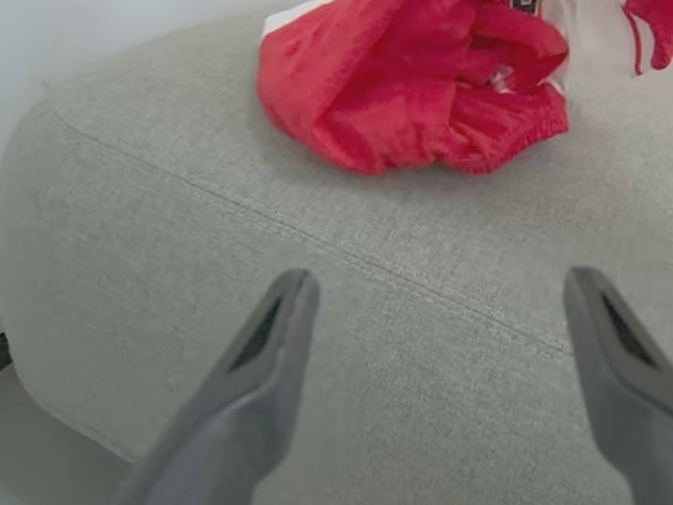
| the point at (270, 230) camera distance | 31.9 cm |
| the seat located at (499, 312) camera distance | 28.2 cm |
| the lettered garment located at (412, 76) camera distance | 31.4 cm |
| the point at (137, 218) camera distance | 34.3 cm |
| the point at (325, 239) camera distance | 31.1 cm |
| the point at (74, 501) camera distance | 52.1 cm |
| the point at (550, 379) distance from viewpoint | 26.9 cm |
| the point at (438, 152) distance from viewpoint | 29.5 cm |
